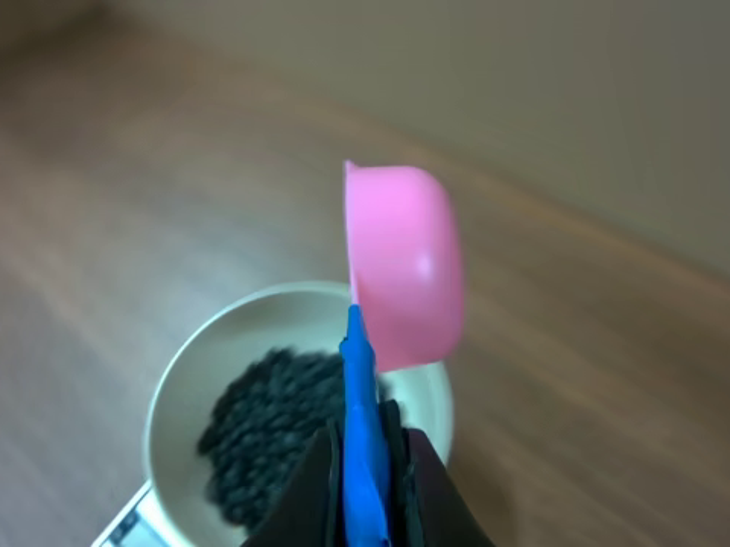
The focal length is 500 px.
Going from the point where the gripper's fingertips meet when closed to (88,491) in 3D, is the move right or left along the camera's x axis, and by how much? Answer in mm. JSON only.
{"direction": "left", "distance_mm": 202}

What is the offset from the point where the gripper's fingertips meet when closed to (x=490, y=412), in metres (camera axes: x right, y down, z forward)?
(0.094, 0.071, 0.276)

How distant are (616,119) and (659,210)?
0.093m

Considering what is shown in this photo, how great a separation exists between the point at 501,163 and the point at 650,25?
0.191 meters

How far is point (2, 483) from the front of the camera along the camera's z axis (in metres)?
0.366

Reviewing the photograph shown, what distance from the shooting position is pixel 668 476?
1.102 ft

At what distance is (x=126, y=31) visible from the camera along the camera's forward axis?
2.486 feet

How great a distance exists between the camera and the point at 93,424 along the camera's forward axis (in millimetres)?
388

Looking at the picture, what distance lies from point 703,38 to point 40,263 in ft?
1.938

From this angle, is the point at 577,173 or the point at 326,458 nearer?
the point at 326,458

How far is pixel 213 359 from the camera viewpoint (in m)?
0.326

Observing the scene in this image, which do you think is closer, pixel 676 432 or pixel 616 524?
pixel 616 524

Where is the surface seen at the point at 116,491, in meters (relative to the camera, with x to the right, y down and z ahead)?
(-0.179, 0.158, 0.357)

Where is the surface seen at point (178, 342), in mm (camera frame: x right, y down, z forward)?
(-160, 60, 426)

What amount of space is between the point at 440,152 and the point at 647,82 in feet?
0.732

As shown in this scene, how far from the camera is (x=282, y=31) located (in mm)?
592

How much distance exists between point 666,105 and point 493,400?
0.258 metres

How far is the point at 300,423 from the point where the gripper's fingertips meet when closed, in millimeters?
236

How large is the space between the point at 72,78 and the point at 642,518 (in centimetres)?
82.1

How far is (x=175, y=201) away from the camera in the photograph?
0.528 m

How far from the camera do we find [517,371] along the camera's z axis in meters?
0.389

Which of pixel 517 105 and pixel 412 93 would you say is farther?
pixel 412 93

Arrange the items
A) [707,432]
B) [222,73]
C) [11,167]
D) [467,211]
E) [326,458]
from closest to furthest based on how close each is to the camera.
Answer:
[326,458]
[707,432]
[467,211]
[11,167]
[222,73]

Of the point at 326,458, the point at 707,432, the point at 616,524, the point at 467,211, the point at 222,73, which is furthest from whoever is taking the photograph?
the point at 222,73

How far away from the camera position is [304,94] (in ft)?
2.052

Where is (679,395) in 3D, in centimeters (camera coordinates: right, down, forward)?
(23.9, 9.3, 36.8)

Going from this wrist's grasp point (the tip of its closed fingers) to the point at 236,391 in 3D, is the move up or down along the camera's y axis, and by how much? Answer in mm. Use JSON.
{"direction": "down", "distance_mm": 45}
